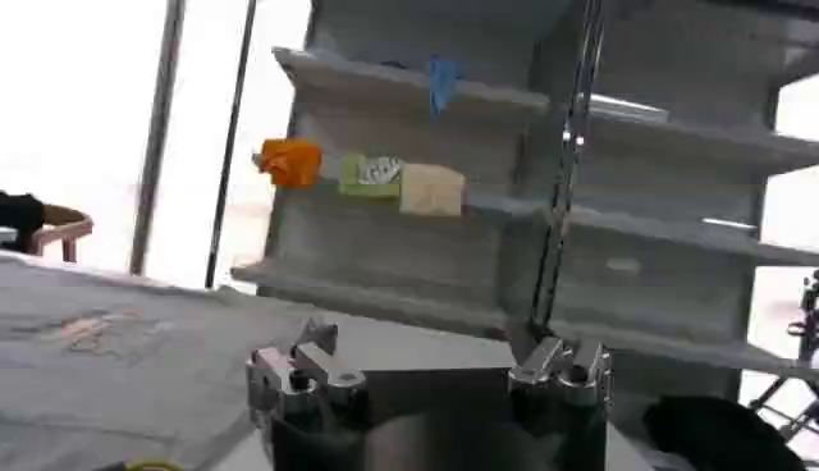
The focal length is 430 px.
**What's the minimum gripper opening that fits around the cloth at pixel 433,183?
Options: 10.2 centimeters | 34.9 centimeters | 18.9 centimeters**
18.9 centimeters

